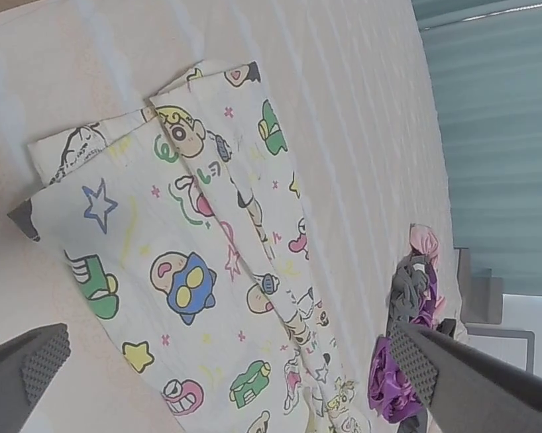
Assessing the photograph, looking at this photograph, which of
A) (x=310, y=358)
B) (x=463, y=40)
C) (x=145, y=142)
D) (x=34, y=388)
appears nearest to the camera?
(x=34, y=388)

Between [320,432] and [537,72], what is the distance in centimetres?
163.0

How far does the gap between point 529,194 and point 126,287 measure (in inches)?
79.52

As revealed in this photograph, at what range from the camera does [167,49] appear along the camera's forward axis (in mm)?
218

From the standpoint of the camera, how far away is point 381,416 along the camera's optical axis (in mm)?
666

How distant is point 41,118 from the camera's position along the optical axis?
0.489 feet

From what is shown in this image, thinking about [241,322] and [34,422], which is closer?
[34,422]

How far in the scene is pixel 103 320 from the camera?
0.578 feet

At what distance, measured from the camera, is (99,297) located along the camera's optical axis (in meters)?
0.172

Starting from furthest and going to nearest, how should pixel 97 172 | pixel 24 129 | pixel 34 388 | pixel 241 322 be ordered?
pixel 241 322, pixel 97 172, pixel 24 129, pixel 34 388

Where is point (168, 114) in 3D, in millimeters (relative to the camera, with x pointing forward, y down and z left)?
(204, -64, 64)

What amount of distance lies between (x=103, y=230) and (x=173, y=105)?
90 millimetres

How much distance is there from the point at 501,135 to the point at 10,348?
189.3 cm

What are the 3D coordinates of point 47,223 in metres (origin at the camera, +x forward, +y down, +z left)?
(0.147, 0.006, 0.108)

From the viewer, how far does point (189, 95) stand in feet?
0.699

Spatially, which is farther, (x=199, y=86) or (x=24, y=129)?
(x=199, y=86)

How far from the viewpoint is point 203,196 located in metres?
0.241

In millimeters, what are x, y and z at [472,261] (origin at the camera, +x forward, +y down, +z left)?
(2087, 312, -1293)

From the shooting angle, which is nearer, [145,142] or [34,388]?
[34,388]

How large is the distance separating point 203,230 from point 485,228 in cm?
208.8

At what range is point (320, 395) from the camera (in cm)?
40.4

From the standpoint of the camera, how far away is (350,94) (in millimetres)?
494

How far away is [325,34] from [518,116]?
1.462 m
